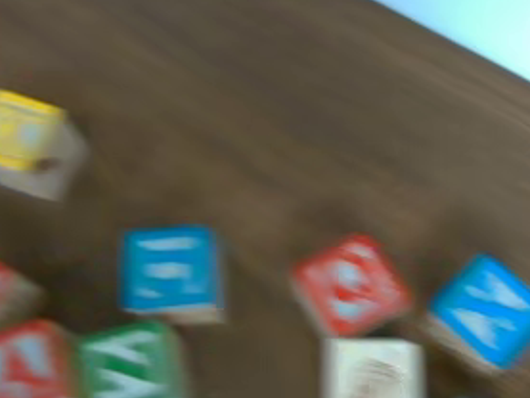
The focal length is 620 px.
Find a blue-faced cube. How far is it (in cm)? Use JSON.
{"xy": [488, 318], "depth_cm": 22.1}
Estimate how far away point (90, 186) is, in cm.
27.2
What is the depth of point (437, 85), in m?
0.29
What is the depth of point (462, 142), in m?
0.28
